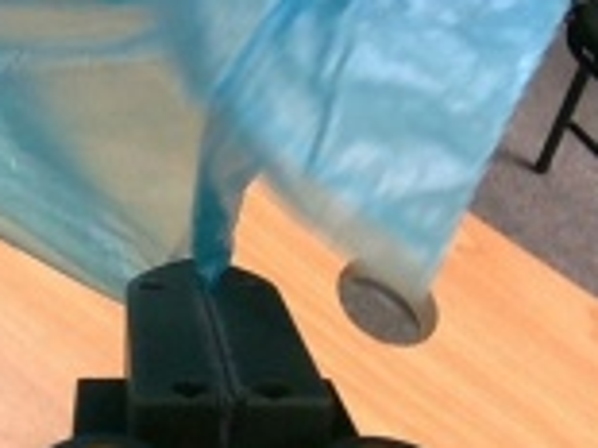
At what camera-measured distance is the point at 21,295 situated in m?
0.337

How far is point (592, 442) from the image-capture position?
399mm

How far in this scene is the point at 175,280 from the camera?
125 millimetres

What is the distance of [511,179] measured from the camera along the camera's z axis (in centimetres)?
150.0

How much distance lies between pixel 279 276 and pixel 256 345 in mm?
302

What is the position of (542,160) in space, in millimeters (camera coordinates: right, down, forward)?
(384, -100, 1511)

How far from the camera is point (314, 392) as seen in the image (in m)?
0.083

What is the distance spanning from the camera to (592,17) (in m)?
1.022

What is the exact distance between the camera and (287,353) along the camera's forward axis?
3.61 inches

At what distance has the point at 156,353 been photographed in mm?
89

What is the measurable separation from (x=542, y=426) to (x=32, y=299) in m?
0.230

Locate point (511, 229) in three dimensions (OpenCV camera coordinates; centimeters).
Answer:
(32.0, 1.3, 142.0)

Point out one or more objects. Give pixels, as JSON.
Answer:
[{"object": "film", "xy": [217, 198]}]

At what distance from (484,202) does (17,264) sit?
3.828 ft

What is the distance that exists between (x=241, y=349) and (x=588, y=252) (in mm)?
1428
